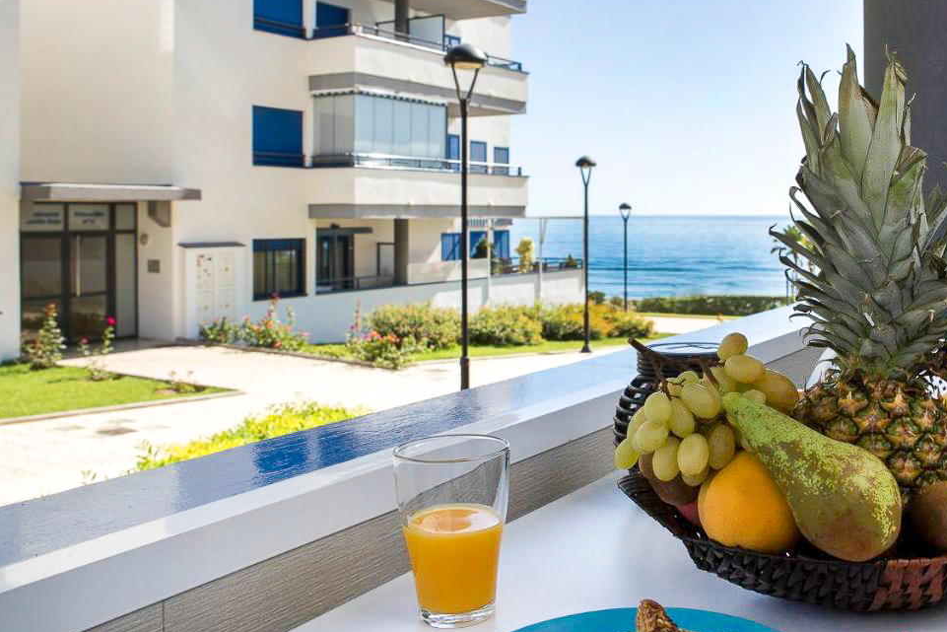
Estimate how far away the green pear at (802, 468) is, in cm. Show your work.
Edge pixels: (748, 396), (856, 562)
True span ≈ 15.8 cm
Span in the image = √((856 − 748)² + (562 − 396)²) = 198 px
Focal length ≈ 940 px
Depth = focal length × true span ÷ span in the image = 940 × 15.8 ÷ 198 = 75.0 cm
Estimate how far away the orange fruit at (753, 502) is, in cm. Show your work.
Edge pixels: (730, 461), (786, 550)
True span ≈ 9.1 cm
Span in the image = √((786 − 730)² + (550 − 461)²) = 105 px
Depth = focal length × true span ÷ span in the image = 940 × 9.1 ÷ 105 = 81.5 cm
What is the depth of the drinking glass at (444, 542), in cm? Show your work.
Edge pixels: (453, 433), (453, 627)
True span ≈ 16.8 cm
Span in the image = 627 − 433 = 194 px
Depth = focal length × true span ÷ span in the image = 940 × 16.8 ÷ 194 = 81.4 cm
